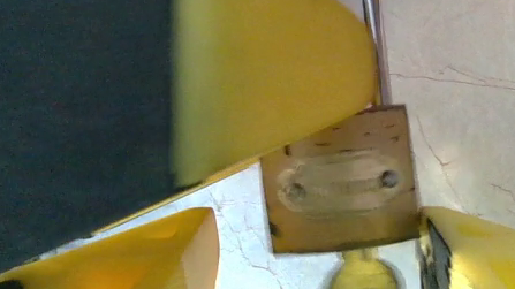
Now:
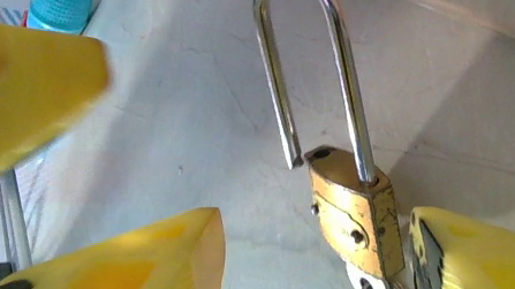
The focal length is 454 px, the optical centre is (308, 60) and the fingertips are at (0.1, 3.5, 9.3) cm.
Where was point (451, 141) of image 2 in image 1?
[478, 65]
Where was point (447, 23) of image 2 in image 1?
out of view
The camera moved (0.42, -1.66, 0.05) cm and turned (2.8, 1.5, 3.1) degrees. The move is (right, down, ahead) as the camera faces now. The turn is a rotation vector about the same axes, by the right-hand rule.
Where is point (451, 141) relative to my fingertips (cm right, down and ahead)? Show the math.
Match in image 1: (478, 65)
Lens distortion: small
Without the rotation = (478, 65) rotated by (-2.8, -1.5, -3.1) degrees = (465, 78)
Disparity in y = 78 - 141 = -63 px
Pixels from centre = 78 - 60 = 18 px
Depth = (focal length * move down - pixels from centre * move ahead) / disparity = (454 * (-1.66) - 18 * 0.05) / (-63) = (-753.64 - 0.9) / (-63) = -754.54 / (-63) = 12.0 cm
Right of the camera = (x - centre x) * depth / focal length = (451 - 308) * 12.0 / 454 = 3.8 cm
Down from the camera = (y - centre y) * depth / focal length = (141 - 60) * 12.0 / 454 = 2.1 cm
Offset = (right, down, depth) - fingertips = (3.8, 2.1, 12.0) - (0.1, 3.5, 9.3) = (3.7, -1.4, 2.7) cm
Between the fingers? no
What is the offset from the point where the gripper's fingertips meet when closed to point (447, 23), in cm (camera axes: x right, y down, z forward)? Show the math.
Match in image 1: out of view, so can't triangulate
Depth by eye ≈ 13.0 cm
Right of the camera = (x - centre x) * depth / focal length = (447 - 308) * 13.0 / 454 = 4.0 cm
Down from the camera = (y - centre y) * depth / focal length = (23 - 60) * 13.0 / 454 = -1.1 cm
Offset = (right, down, depth) - fingertips = (4.0, -1.1, 13.0) - (0.1, 3.5, 9.3) = (3.9, -4.6, 3.7) cm
Between the fingers? no
